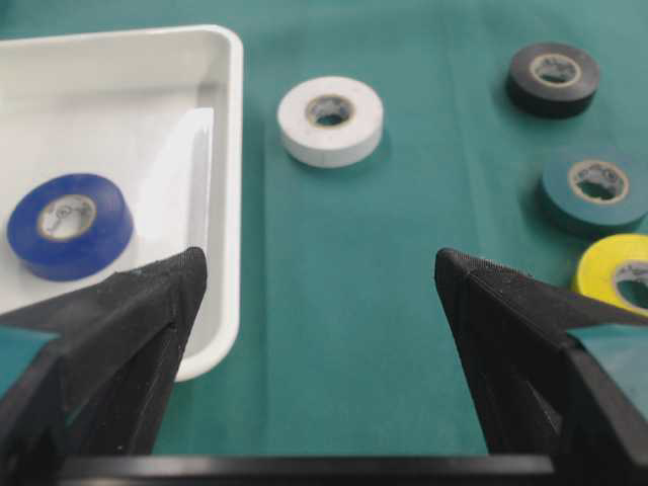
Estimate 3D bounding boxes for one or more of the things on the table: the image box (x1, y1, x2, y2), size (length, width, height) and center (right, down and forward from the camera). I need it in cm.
1. white tape roll: [277, 77, 384, 168], [7.5, 7.4, 1.9], [0.5, -8.8, 47.5] cm

